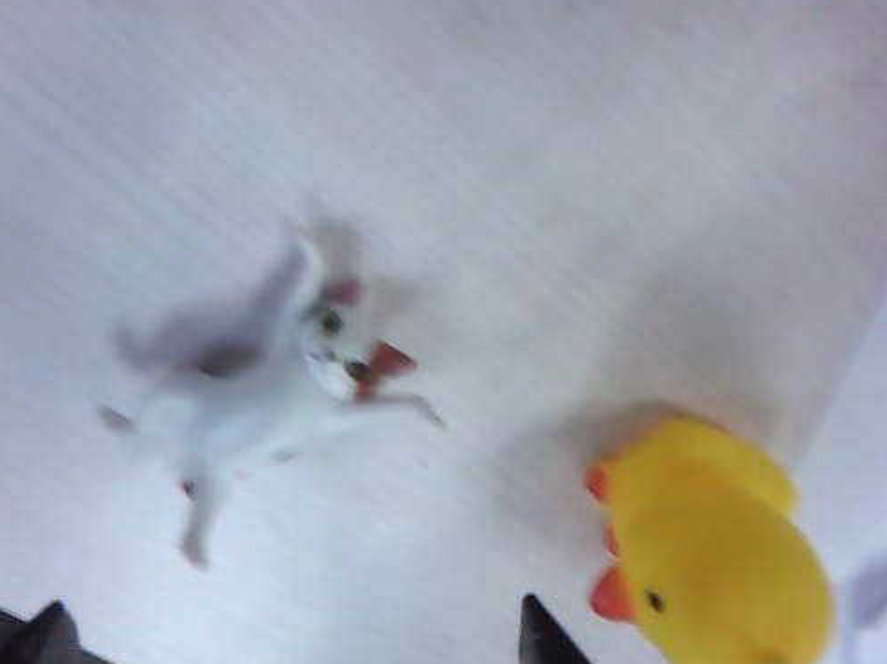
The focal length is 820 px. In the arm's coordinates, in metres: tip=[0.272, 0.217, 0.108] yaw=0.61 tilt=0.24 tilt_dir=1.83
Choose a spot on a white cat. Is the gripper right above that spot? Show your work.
White cat: at (308, 387)
Going straight down, the gripper lands at: (313, 353)
Gap right in the picture ≈ -0.001 m
Gap up in the picture ≈ -0.008 m
Picture right, in the arm's axes = (cos(yaw), sin(yaw)) = (cos(0.61), sin(0.61)) = (0.820, 0.573)
Picture up, in the arm's axes = (-sin(yaw), cos(yaw)) = (-0.573, 0.820)
Move = gap right × picture right + gap up × picture up = -0.001 × (0.820, 0.573) + (-0.008) × (-0.573, 0.820) = (0.004, -0.007) m
New position = tip + move = (0.272, 0.217) + (0.004, -0.007) = (0.276, 0.210) m
Distance to move = √(0.004² + (-0.007)²) = 0.008 m
Lined up (within 0.02 m)? 0.008 < 0.02, so yes
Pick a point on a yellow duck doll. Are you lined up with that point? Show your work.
Yellow duck doll: at (716, 576)
Going straight down, the gripper lands at: (313, 353)
Gap right in the picture ≈ 0.071 m
Gap up in the picture ≈ -0.026 m
Picture right, in the arm's axes = (cos(yaw), sin(yaw)) = (cos(0.61), sin(0.61)) = (0.820, 0.573)
Picture up, in the arm's axes = (-sin(yaw), cos(yaw)) = (-0.573, 0.820)
Move = gap right × picture right + gap up × picture up = 0.071 × (0.820, 0.573) + (-0.026) × (-0.573, 0.820) = (0.073, 0.019) m
New position = tip + move = (0.272, 0.217) + (0.073, 0.019) = (0.345, 0.236) m
Distance to move = √(0.073² + 0.019²) = 0.075 m
Lined up (within 0.02 m)? 0.075 ≥ 0.02, so no
